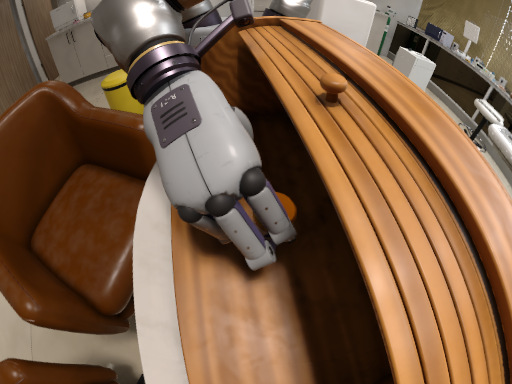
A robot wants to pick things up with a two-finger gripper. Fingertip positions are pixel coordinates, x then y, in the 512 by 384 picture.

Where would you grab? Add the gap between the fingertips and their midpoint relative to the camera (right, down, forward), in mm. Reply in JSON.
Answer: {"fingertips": [[301, 92], [364, 101]], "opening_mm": 38, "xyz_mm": [45, -56, 116]}

